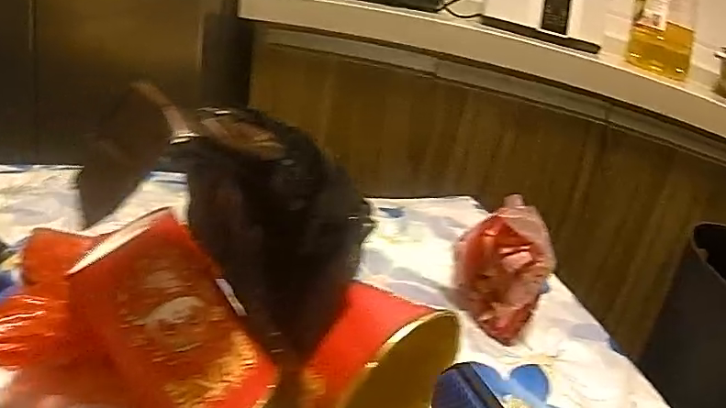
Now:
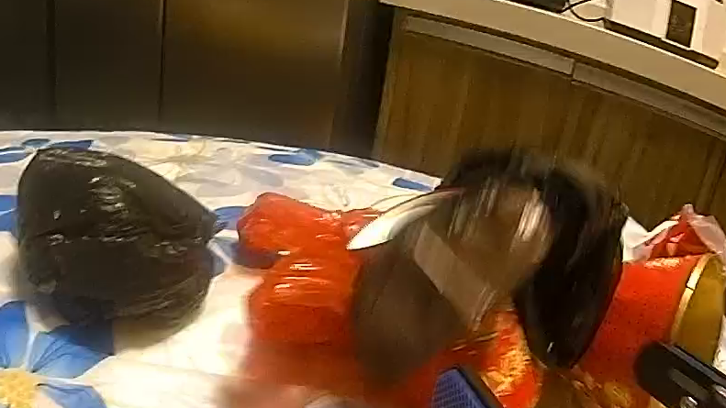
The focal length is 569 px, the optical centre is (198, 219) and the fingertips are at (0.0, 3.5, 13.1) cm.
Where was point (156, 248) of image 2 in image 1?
out of view
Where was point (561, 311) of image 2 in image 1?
[297, 313]
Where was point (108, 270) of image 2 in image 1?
out of view
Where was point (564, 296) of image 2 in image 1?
[300, 298]
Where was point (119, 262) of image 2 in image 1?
out of view
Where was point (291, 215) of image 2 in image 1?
[52, 240]
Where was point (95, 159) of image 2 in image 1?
out of view
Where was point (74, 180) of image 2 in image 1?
out of view
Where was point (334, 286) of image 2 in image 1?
[61, 305]
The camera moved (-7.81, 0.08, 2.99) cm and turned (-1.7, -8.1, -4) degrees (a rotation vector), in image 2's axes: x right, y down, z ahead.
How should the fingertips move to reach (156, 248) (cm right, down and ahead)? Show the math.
Match in image 1: out of view, so can't triangulate
Depth: about 23.7 cm
Right of the camera = (x - centre x) * depth / focal length = (156 - 198) * 23.7 / 569 = -1.7 cm
Down from the camera = (y - centre y) * depth / focal length = (248 - 219) * 23.7 / 569 = 1.2 cm
Offset = (right, down, depth) - fingertips = (-1.7, 1.2, 23.7) - (0.0, 3.5, 13.1) = (-1.7, -2.3, 10.6) cm
Would closing now pinch that exact spot? no
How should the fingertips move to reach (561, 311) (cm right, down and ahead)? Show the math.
Match in image 1: (297, 313)
Lens distortion: too large to triangulate
Depth: about 19.2 cm
Right of the camera: about 14.6 cm
Down from the camera: about 3.7 cm
Offset = (right, down, depth) - fingertips = (14.6, 3.7, 19.2) - (0.0, 3.5, 13.1) = (14.6, 0.2, 6.1) cm
Would closing now pinch that exact spot? no
